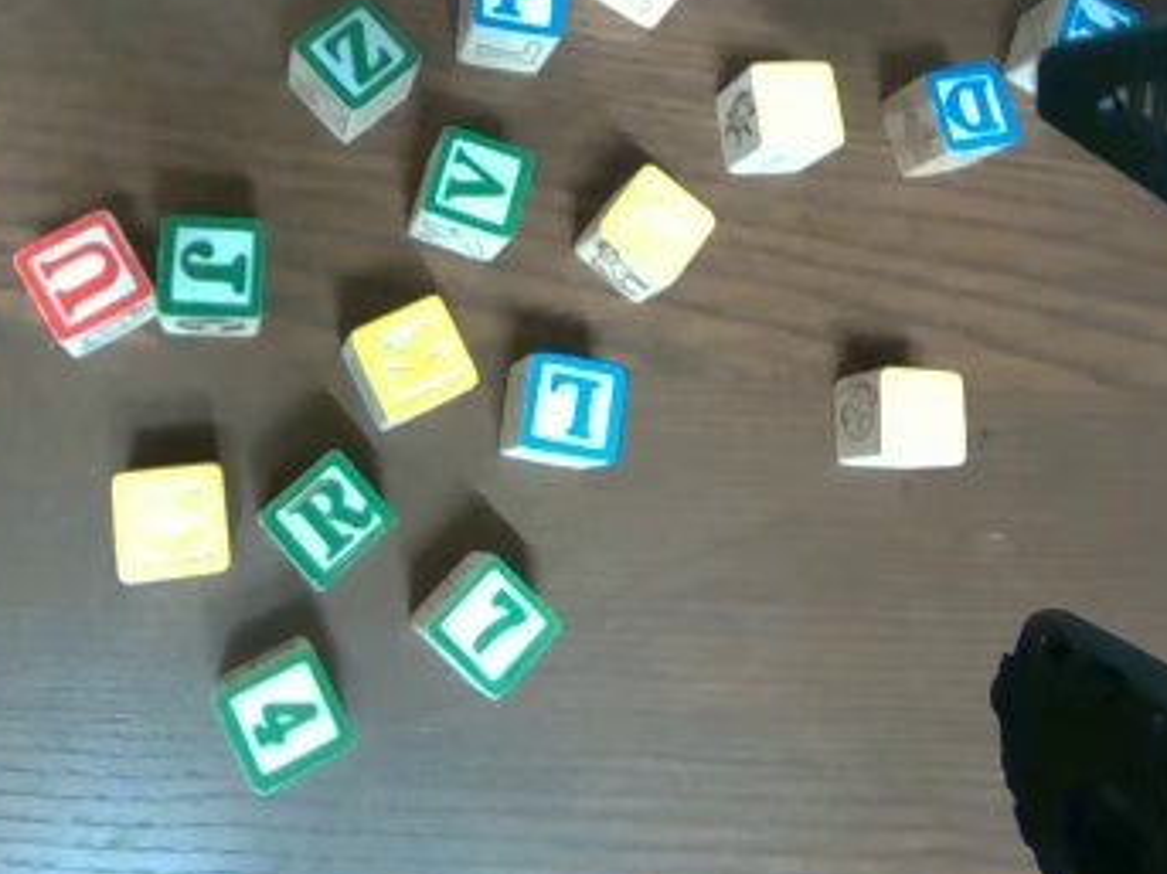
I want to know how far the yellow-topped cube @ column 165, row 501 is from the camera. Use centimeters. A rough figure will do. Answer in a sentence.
Along the camera's viewing axis, the yellow-topped cube @ column 165, row 501 is 31 centimeters out.
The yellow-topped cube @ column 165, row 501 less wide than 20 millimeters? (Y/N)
N
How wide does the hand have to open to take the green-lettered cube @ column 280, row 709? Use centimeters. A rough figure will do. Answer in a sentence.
Edge to edge, the green-lettered cube @ column 280, row 709 spans 3 centimeters.
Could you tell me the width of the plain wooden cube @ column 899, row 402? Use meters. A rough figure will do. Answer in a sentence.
The plain wooden cube @ column 899, row 402 has a width of 0.04 meters.
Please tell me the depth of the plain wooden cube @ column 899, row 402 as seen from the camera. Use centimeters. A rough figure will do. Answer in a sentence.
From the viewpoint of this photo, the plain wooden cube @ column 899, row 402 is 36 centimeters away.
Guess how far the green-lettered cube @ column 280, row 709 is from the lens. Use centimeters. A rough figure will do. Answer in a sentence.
The green-lettered cube @ column 280, row 709 is at a depth of 30 centimeters.
